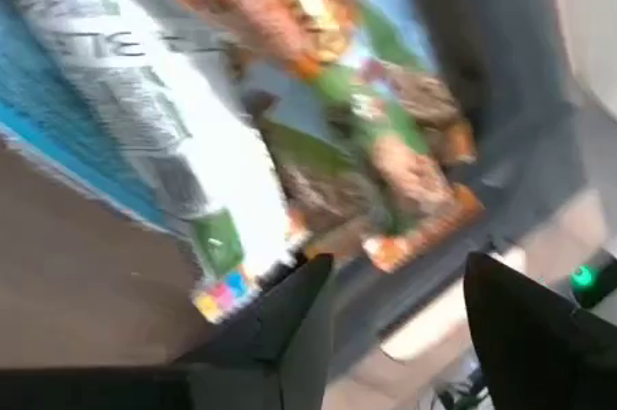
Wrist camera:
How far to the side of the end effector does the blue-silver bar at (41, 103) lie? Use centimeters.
Looks like 7.5 centimeters left.
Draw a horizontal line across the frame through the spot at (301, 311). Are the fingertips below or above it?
The fingertips appear above the spot at (301, 311) in the frame.
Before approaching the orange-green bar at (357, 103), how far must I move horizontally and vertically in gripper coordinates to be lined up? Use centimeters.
Move 1.1 centimeters left and 3.8 centimeters up.
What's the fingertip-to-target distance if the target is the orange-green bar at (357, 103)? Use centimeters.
The orange-green bar at (357, 103) is 4.2 centimeters away.
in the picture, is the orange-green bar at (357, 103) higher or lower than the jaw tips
In the picture, the orange-green bar at (357, 103) appears higher than the jaw tips.
